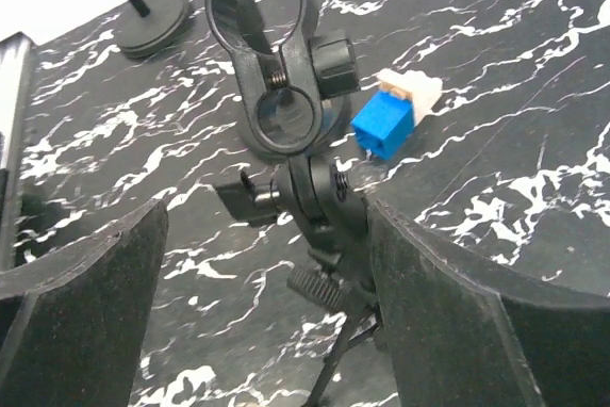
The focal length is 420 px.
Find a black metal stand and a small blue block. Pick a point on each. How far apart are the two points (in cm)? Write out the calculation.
Black metal stand: pixel (147, 31), depth ≈ 52.7 cm
Small blue block: pixel (383, 124), depth ≈ 32.2 cm
Difference in the image plane ≈ 27.7 cm
Depth difference = 52.7 - 32.2 = 20.5 cm
Total distance = √(difference in the image plane² + depth difference²) = √(27.7² + 20.5²) = 34.5 cm
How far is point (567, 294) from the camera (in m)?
0.068
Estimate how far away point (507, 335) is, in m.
0.062
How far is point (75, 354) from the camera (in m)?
0.081
